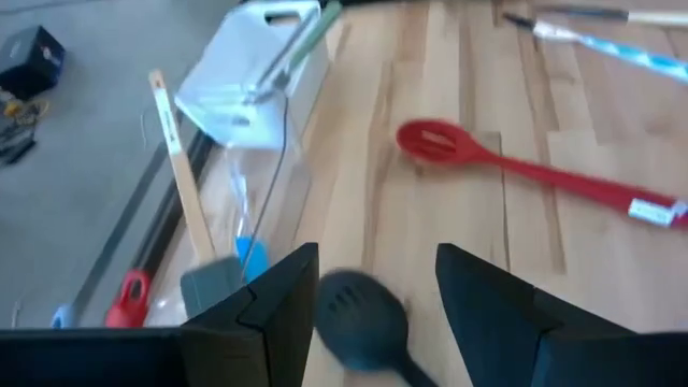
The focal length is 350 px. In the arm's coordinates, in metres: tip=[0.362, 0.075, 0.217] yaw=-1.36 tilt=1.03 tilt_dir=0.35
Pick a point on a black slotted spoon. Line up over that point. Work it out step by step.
Black slotted spoon: pixel (361, 323)
Where the gripper would land: (422, 376)
Error right in the image ≈ -0.041 m
Error up in the image ≈ 0.038 m
Image right, in the arm's axes = (cos(yaw), sin(yaw)) = (cos(-1.36), sin(-1.36)) = (0.209, -0.978)
Image up, in the arm's axes = (-sin(yaw), cos(yaw)) = (0.978, 0.209)
Move = error right × image right + error up × image up = -0.041 × (0.209, -0.978) + 0.038 × (0.978, 0.209) = (0.029, 0.048) m
Target = tip + move = (0.362, 0.075) + (0.029, 0.048) = (0.391, 0.123) m
Length of the move = √(0.029² + 0.048²) = 0.056 m
Lined up before moving (within 0.02 m)? 0.056 ≥ 0.02, so no
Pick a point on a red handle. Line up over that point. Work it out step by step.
Red handle: pixel (648, 205)
Where the gripper would land: (422, 376)
Error right in the image ≈ 0.200 m
Error up in the image ≈ 0.115 m
Image right, in the arm's axes = (cos(yaw), sin(yaw)) = (cos(-1.36), sin(-1.36)) = (0.209, -0.978)
Image up, in the arm's axes = (-sin(yaw), cos(yaw)) = (0.978, 0.209)
Move = error right × image right + error up × image up = 0.200 × (0.209, -0.978) + 0.115 × (0.978, 0.209) = (0.154, -0.172) m
Target = tip + move = (0.362, 0.075) + (0.154, -0.172) = (0.516, -0.097) m
Length of the move = √(0.154² + (-0.172)²) = 0.231 m
Lined up before moving (within 0.02 m)? 0.231 ≥ 0.02, so no
